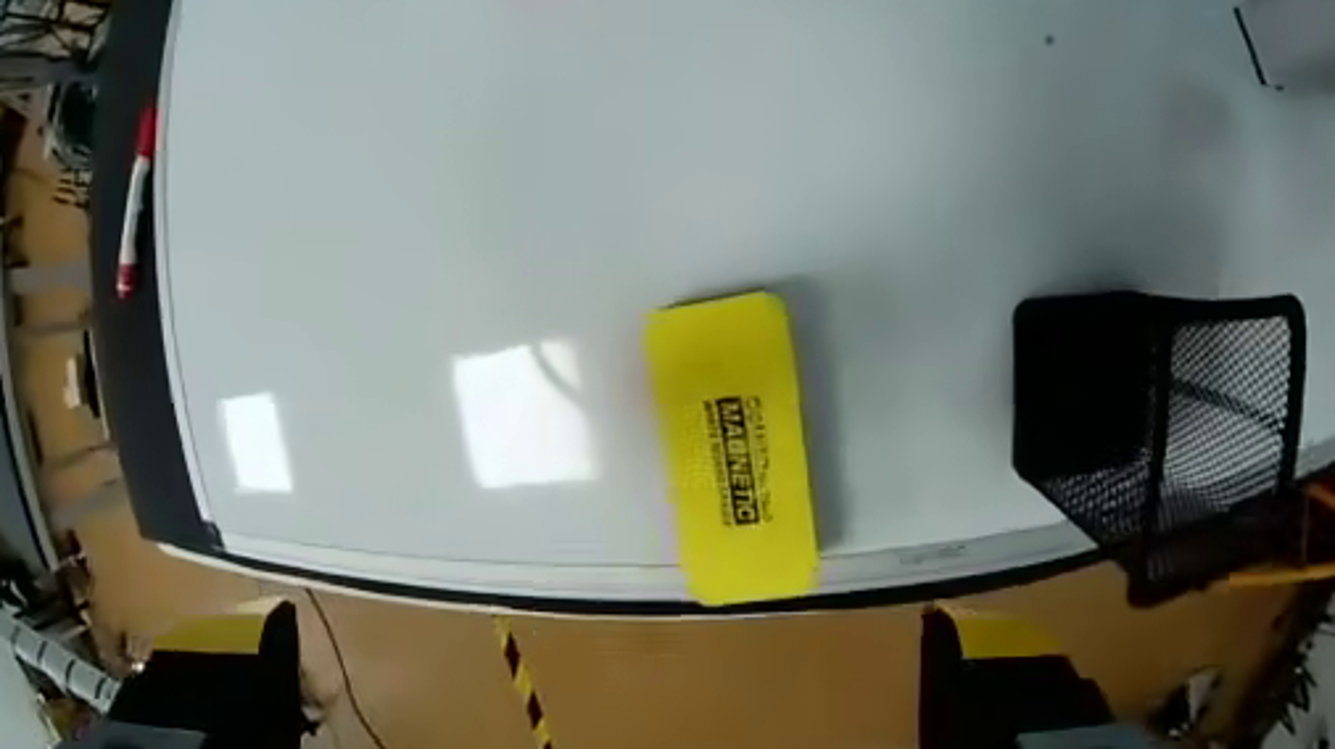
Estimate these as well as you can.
Operator: Is the yellow eraser at column 721, row 359's width under 4 inches?
[1] No
[2] Yes
Robot: [2]
Operator: Tell me how far into the scene the yellow eraser at column 721, row 359 sits, measured from the camera.
[1] 15.4 inches
[2] 7.0 inches
Robot: [2]
